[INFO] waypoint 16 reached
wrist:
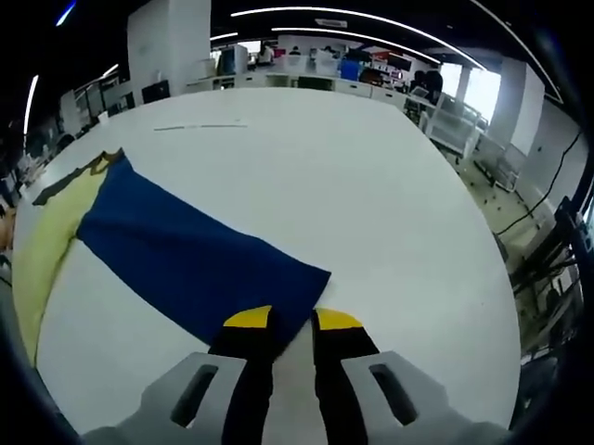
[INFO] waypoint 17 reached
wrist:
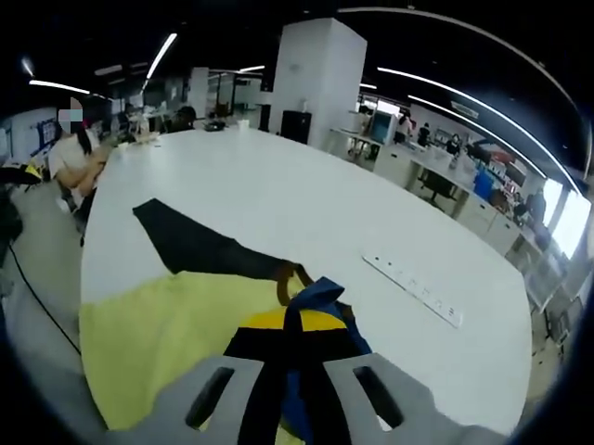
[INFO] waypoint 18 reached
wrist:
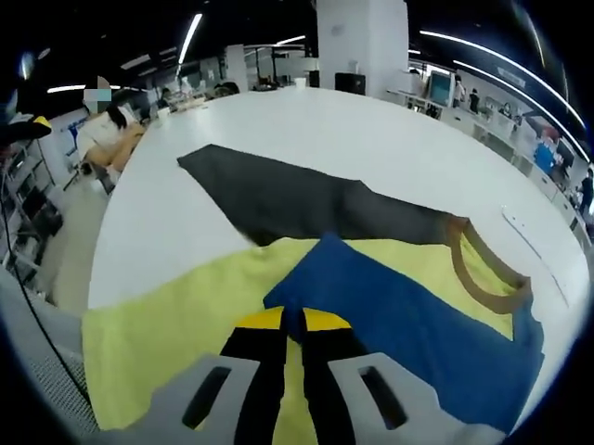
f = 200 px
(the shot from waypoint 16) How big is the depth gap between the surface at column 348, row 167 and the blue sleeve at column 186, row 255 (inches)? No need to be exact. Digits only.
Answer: 4
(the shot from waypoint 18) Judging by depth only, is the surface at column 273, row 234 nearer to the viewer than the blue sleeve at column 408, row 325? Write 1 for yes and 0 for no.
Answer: 0
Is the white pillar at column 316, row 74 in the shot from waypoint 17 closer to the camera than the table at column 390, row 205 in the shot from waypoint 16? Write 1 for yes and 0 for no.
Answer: 0
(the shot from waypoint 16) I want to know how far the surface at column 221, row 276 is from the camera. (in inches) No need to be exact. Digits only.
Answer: 5
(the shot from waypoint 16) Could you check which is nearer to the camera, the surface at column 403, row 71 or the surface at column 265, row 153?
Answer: surface at column 265, row 153
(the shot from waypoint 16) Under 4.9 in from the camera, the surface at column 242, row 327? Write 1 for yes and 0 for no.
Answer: 1
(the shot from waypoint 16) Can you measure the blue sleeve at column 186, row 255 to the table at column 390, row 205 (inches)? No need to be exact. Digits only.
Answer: 8
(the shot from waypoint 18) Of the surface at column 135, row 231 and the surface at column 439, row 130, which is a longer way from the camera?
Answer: surface at column 439, row 130
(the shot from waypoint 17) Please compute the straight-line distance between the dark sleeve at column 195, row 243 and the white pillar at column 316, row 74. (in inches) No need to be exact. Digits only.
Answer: 112
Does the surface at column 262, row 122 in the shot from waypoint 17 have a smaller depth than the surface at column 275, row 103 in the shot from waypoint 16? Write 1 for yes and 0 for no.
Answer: 0
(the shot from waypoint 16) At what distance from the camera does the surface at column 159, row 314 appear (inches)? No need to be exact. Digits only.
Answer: 4
